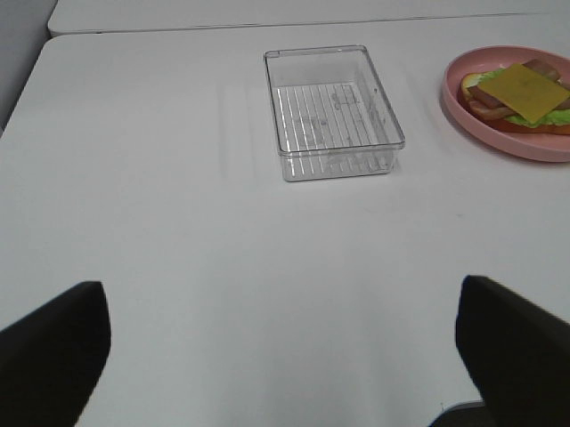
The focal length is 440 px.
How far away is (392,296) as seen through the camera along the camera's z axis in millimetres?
394

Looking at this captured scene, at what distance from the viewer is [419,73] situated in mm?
617

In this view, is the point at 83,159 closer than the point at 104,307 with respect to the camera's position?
No

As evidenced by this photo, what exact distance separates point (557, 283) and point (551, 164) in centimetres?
16.2

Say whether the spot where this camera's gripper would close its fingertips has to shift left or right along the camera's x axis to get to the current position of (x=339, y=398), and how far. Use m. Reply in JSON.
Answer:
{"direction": "right", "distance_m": 0.043}

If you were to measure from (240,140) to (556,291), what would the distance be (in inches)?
14.04

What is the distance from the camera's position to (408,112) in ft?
1.85

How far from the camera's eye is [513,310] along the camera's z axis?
9.7 centimetres

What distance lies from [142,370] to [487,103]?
1.519 feet

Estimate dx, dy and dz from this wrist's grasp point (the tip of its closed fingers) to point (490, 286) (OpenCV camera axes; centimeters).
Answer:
(5.1, -0.9, -1.2)

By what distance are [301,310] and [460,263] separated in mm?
158

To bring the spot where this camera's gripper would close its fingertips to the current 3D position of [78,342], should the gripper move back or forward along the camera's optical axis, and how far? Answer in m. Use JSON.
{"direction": "back", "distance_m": 0.017}

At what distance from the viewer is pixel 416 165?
50.1cm

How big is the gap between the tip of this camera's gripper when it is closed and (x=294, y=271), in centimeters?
29.2

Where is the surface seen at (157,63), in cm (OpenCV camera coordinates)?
(-17.9, -18.6, 62.8)

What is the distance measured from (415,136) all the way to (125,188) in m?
0.34

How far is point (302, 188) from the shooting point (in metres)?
0.48

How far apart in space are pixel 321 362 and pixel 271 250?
0.377 ft

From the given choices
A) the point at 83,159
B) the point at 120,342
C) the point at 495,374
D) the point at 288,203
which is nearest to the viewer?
the point at 495,374

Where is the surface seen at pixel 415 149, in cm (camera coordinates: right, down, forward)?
(15.5, -5.2, 51.8)

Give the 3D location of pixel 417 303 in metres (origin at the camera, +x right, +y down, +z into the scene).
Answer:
(0.118, 0.097, 0.389)

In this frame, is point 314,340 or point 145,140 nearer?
point 314,340

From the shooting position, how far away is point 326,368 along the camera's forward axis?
0.35 meters

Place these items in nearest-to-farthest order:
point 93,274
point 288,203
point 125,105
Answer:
1. point 93,274
2. point 288,203
3. point 125,105

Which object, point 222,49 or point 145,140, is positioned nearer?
point 145,140

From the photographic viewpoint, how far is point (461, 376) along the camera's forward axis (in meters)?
0.35

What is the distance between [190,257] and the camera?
0.42m
